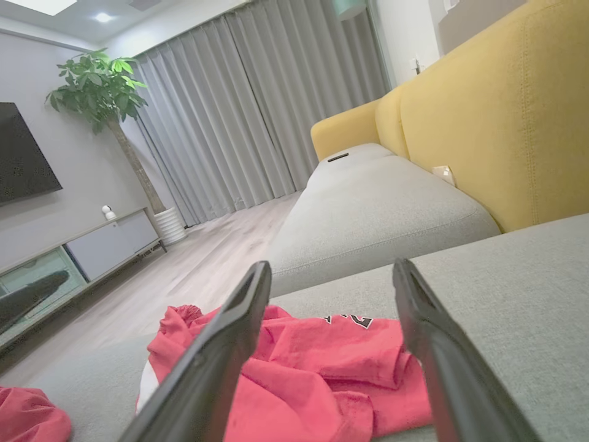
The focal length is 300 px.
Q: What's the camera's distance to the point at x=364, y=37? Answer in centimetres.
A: 333.2 cm
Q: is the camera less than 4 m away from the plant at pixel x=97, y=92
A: Yes
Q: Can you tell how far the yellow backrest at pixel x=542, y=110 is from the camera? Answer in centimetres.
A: 45.1 cm
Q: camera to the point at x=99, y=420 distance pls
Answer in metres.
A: 0.332 m
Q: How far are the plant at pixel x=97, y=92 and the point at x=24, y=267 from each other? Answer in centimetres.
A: 188.9 cm
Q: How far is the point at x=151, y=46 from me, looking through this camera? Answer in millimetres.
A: 3607 mm
